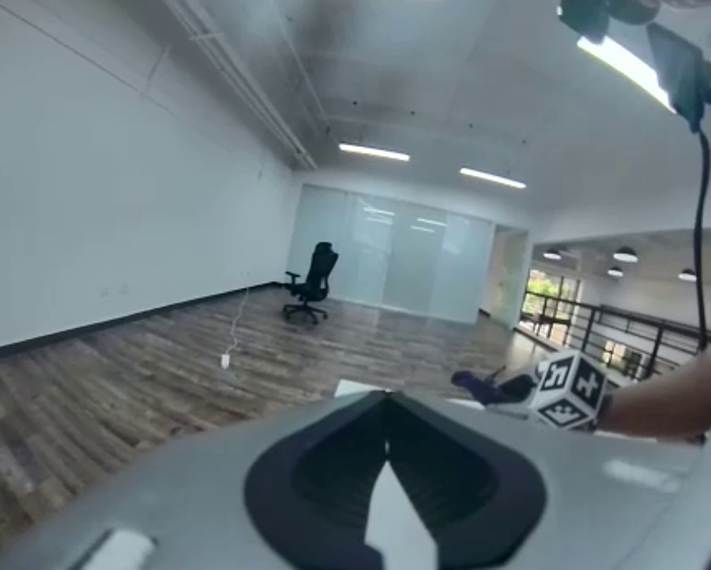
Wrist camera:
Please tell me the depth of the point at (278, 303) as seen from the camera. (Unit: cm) Approximately 389.6 centimeters
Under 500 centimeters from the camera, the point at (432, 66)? Yes
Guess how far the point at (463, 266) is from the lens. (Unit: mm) Approximately 4743 millimeters
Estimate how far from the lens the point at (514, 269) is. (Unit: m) Approximately 4.736 meters
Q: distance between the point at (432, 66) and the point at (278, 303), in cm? Approximately 404.1 centimeters
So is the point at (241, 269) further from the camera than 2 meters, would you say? Yes
